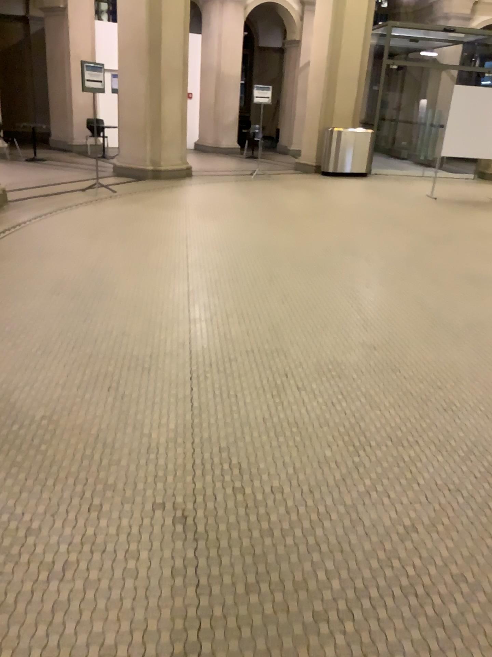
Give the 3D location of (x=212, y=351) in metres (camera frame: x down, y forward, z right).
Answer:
(0.19, 3.42, -0.20)

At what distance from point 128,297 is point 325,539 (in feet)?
8.82

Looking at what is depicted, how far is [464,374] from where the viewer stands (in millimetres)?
3324

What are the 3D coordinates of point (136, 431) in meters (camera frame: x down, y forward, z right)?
(0.51, 2.56, -0.51)

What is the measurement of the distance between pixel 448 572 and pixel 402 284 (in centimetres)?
329

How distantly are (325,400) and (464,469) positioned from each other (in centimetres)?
78

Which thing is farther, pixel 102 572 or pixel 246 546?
pixel 246 546

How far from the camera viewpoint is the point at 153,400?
283cm

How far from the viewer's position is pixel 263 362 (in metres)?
3.33

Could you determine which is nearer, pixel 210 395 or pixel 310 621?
pixel 310 621

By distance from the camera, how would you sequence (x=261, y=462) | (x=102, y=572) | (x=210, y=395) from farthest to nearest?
(x=210, y=395) → (x=261, y=462) → (x=102, y=572)

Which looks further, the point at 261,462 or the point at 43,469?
the point at 261,462

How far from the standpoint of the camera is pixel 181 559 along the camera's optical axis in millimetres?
1856

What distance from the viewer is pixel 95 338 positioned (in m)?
3.48

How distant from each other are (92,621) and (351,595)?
31.7 inches

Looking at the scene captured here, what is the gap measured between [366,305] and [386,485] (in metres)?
2.23

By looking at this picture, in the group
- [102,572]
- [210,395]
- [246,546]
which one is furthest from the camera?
[210,395]

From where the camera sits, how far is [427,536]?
6.68ft

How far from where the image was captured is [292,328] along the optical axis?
3.84 meters

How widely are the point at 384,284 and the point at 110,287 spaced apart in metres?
2.35

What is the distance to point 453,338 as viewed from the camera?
3842mm

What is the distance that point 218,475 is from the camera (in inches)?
90.4

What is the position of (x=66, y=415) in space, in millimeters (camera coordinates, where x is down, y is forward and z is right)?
(453, 2635, -856)
